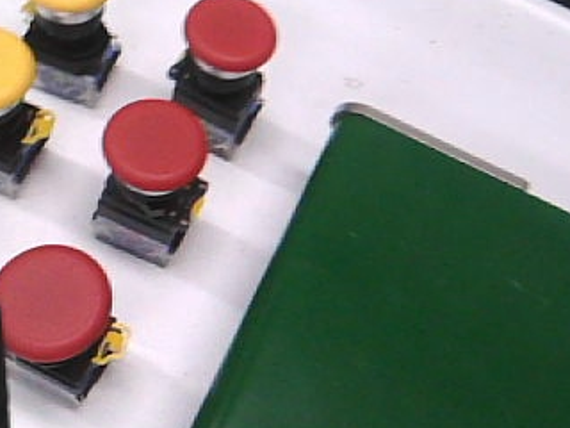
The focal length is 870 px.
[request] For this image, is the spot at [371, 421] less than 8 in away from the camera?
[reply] No.
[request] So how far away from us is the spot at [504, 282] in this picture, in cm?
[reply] About 32.4 cm from the camera.
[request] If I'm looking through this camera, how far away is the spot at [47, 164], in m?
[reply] I'd say 0.385 m.
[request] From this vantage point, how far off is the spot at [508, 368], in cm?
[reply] The spot at [508, 368] sits about 30.9 cm away.
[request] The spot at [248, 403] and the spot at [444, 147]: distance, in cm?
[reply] Around 12.9 cm.
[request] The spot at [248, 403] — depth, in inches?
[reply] 11.2 in from the camera.
